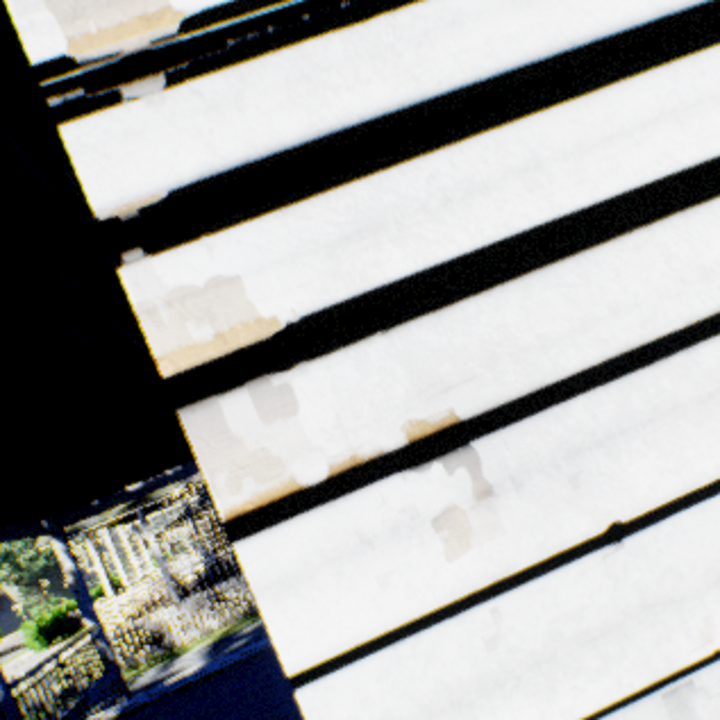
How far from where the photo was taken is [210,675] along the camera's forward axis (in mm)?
10299

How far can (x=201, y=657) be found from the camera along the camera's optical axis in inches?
715

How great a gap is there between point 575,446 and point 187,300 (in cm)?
62

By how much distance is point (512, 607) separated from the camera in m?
1.04

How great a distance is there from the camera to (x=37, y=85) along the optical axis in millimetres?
2247

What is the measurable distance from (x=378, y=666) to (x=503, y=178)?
0.76 metres

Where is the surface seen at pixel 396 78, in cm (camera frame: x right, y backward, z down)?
(6, -117, -42)

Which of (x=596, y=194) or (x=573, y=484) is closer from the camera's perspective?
(x=573, y=484)

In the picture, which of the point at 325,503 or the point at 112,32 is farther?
the point at 112,32

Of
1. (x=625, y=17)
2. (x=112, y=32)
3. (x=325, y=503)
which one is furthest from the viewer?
(x=625, y=17)

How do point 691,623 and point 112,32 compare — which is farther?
point 112,32

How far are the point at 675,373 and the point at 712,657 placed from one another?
44 cm

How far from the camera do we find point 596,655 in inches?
40.9

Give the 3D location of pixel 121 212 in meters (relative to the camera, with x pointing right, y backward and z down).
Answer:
(-0.34, -1.09, -0.21)

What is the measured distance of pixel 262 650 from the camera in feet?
34.2

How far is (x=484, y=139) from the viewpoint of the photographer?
116 centimetres

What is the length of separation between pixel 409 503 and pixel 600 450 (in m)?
0.31

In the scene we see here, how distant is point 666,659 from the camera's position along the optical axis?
3.43 feet

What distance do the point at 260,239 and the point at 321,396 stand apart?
25 centimetres

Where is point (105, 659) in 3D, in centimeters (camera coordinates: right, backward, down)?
(-528, -1472, 630)

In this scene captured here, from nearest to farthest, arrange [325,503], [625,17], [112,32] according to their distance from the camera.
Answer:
[325,503] → [112,32] → [625,17]

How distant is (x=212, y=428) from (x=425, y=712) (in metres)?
0.52

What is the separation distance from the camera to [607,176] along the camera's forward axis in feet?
3.84
